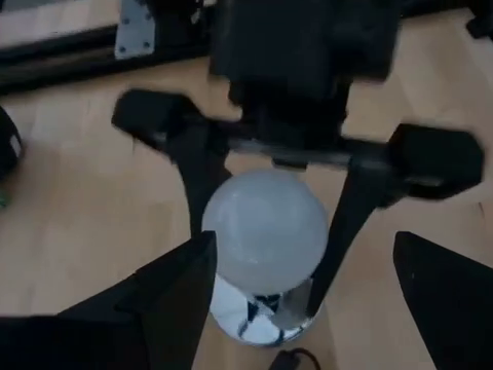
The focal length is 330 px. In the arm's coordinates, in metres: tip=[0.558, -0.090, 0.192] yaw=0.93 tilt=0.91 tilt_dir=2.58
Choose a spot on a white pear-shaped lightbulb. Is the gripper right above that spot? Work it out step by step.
White pear-shaped lightbulb: at (266, 238)
Where the gripper would land: (307, 277)
Error right in the picture ≈ -0.016 m
Error up in the picture ≈ 0.013 m
Picture right, in the arm's axes = (cos(yaw), sin(yaw)) = (cos(0.93), sin(0.93)) = (0.598, 0.802)
Picture up, in the arm's axes = (-sin(yaw), cos(yaw)) = (-0.802, 0.598)
Move = error right × picture right + error up × picture up = -0.016 × (0.598, 0.802) + 0.013 × (-0.802, 0.598) = (-0.020, -0.005) m
New position = tip + move = (0.558, -0.090) + (-0.020, -0.005) = (0.538, -0.095) m
Length of the move = √((-0.020)² + (-0.005)²) = 0.021 m
Lined up (within 0.02 m)? 0.021 ≥ 0.02, so no
